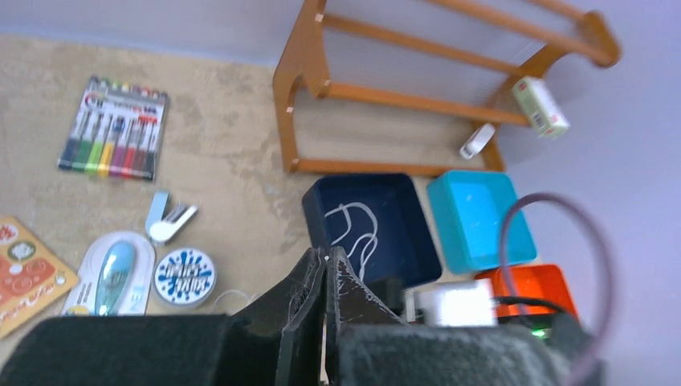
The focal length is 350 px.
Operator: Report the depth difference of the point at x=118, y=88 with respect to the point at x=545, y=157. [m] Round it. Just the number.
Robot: -0.30
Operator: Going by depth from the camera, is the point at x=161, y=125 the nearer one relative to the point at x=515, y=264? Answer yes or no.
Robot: Yes
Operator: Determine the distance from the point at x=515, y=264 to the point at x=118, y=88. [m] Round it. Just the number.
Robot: 0.71
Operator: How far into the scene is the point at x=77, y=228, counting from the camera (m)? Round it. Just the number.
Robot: 0.40
